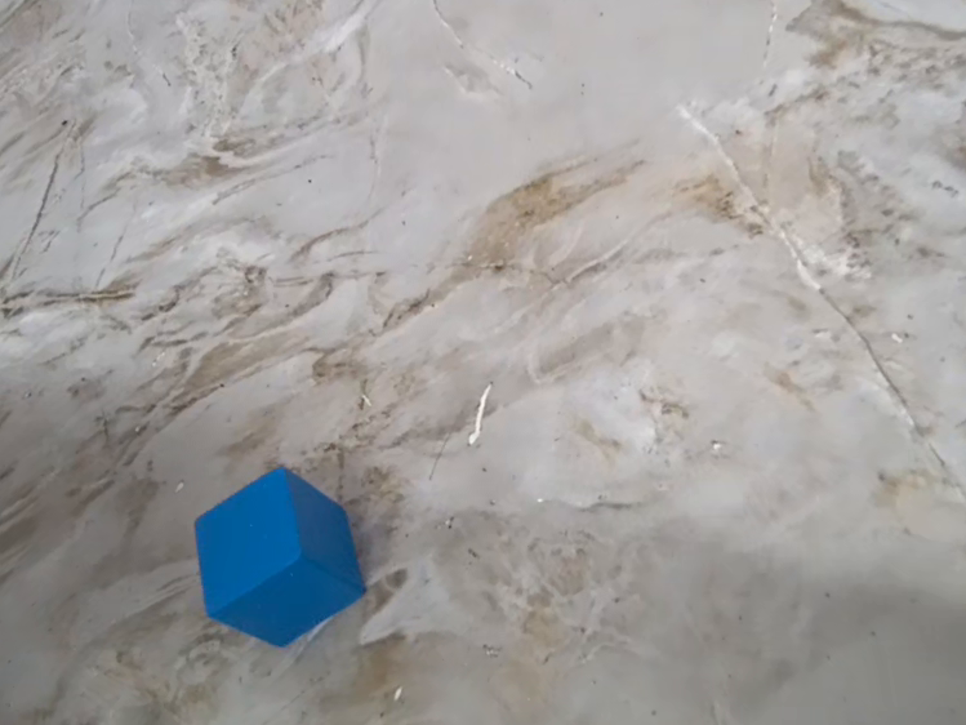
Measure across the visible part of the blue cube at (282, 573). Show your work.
Real size ≈ 4.1 cm
Opposite edges: (232, 496), (317, 626)
Size in the image = √((317 - 232)² + (626 - 496)²) = 155 px
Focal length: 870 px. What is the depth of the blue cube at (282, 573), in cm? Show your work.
Depth = focal length · real size / size in the image = 870 · 4.1 / 155 = 23.0 cm
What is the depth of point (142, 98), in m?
0.42
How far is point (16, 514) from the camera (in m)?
0.31
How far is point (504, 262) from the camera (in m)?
0.29
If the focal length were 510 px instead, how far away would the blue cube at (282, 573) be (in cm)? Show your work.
Depth = focal length · real size / size in the image = 510 · 4.1 / 155 = 13.5 cm
